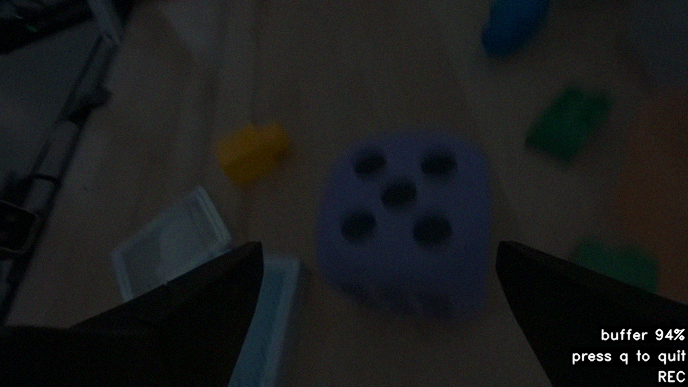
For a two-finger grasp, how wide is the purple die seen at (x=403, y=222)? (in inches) About 3.0 inches.
